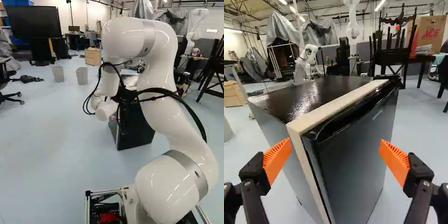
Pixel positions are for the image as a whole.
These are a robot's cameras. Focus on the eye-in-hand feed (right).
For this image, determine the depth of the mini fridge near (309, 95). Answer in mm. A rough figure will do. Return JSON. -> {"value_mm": 386}
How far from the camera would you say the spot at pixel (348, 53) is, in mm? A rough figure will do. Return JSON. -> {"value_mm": 2490}
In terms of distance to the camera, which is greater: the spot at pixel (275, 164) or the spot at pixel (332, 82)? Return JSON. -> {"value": "spot at pixel (332, 82)"}
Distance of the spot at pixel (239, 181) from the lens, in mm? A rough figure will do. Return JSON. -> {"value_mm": 1013}
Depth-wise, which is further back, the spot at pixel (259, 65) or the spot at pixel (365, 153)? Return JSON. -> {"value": "spot at pixel (259, 65)"}
